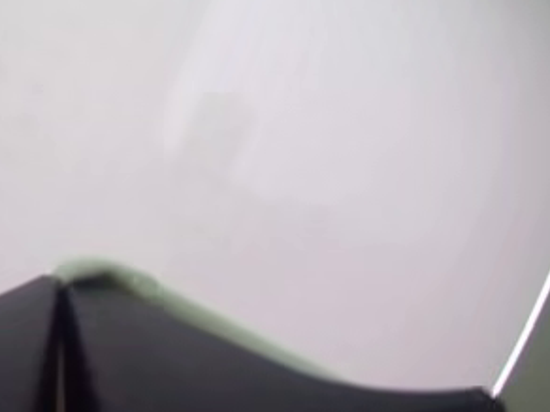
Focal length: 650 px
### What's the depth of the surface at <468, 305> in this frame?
roughly 114.8 centimetres

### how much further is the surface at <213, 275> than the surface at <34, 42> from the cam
roughly 19.0 centimetres

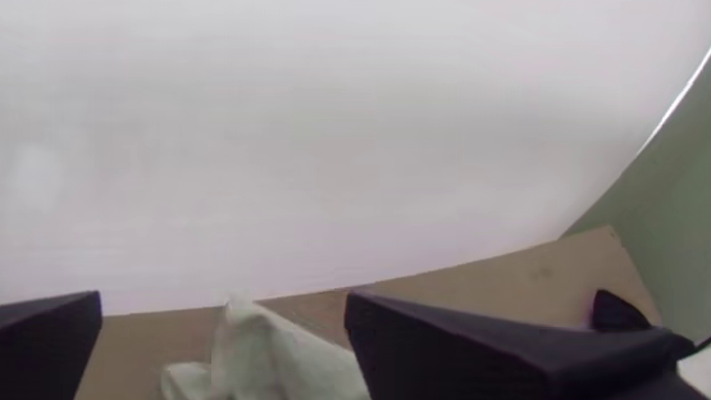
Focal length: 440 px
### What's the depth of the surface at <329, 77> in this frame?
roughly 35.2 centimetres

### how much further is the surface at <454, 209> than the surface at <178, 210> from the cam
roughly 23.2 centimetres

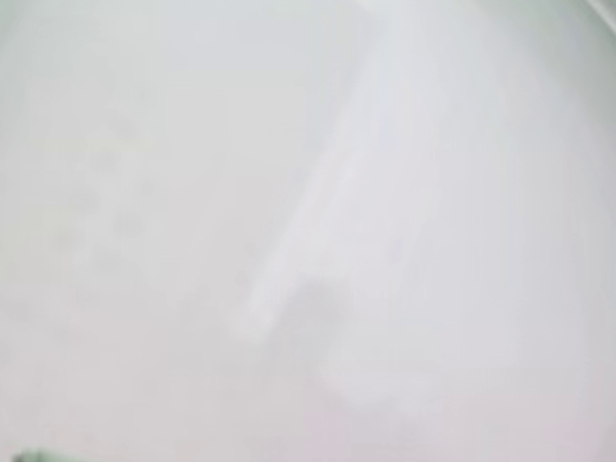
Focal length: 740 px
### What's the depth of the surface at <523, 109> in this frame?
roughly 89.6 centimetres

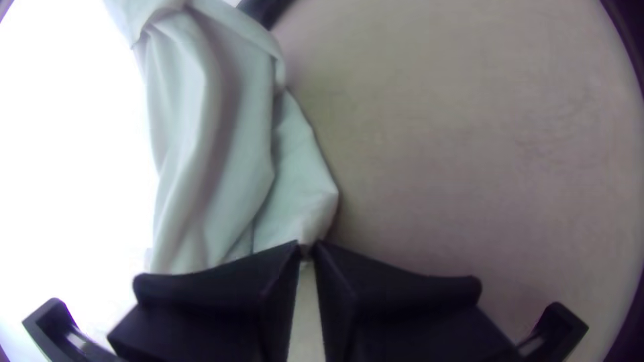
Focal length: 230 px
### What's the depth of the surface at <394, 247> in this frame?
roughly 9.6 centimetres

